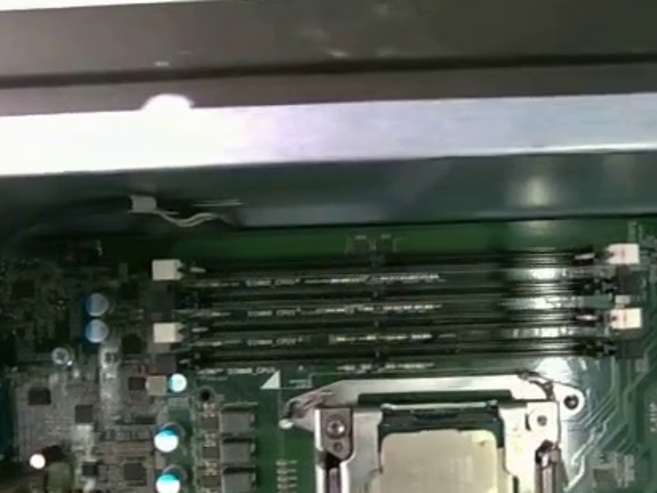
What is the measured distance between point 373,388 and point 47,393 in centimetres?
11.5

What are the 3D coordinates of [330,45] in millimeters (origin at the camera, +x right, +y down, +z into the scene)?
(0, -22, 71)

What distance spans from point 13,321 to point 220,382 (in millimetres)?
77

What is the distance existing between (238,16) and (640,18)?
4.4 centimetres

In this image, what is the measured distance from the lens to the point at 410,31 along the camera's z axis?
0.07 meters

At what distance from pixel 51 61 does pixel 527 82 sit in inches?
2.10

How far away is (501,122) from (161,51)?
0.04 meters

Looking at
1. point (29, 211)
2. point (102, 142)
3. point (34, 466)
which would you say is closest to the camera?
point (102, 142)

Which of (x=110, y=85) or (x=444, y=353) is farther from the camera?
(x=444, y=353)

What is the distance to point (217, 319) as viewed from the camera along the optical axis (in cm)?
21.6

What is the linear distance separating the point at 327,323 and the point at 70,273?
0.302ft

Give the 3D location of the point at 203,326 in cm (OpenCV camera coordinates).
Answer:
(-4.3, 2.8, 21.5)

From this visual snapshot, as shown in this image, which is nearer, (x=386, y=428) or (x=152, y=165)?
(x=152, y=165)

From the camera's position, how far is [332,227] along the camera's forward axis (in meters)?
0.22

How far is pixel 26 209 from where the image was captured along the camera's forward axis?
159mm

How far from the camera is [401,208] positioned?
20.8 cm

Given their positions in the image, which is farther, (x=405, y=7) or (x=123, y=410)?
(x=123, y=410)

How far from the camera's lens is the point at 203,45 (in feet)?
0.23

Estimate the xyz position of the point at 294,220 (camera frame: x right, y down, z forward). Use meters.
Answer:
(-0.012, -0.009, 0.221)

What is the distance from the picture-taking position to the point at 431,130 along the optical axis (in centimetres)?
7.2

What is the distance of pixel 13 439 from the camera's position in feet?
0.70

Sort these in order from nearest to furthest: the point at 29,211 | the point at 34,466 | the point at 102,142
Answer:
the point at 102,142, the point at 29,211, the point at 34,466

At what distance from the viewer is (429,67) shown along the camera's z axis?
73 millimetres
